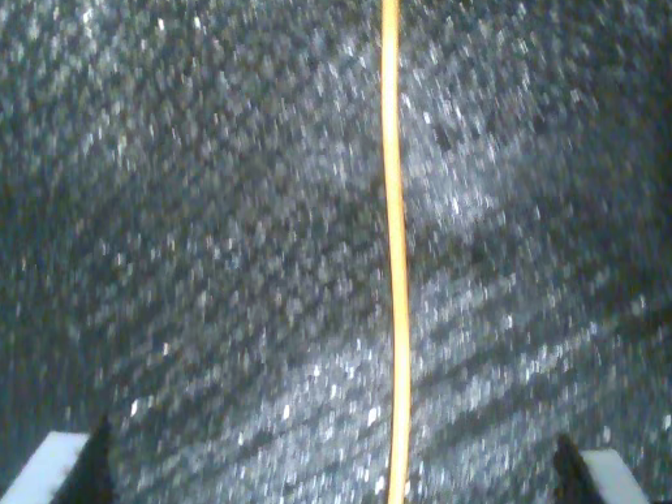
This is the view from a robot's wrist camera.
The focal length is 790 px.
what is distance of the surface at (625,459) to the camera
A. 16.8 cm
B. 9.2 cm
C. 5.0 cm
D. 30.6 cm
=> D
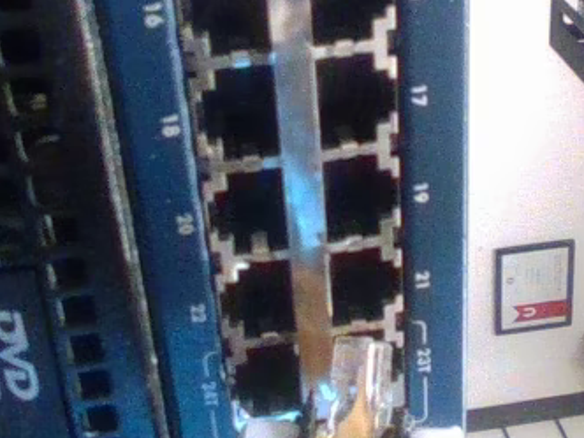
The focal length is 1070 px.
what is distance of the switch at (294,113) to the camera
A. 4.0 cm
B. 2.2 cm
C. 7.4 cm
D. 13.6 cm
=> D
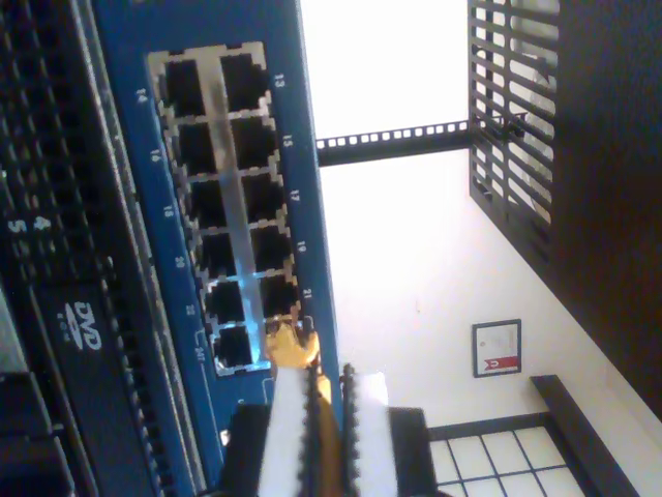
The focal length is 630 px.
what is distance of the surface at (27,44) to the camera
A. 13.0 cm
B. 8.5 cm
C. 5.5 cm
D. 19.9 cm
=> A
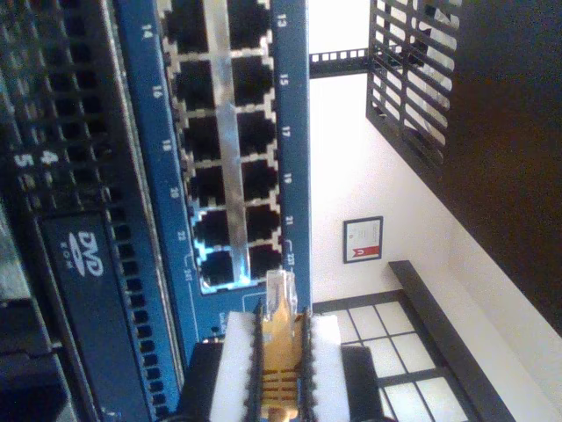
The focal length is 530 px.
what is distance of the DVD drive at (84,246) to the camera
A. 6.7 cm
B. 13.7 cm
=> B
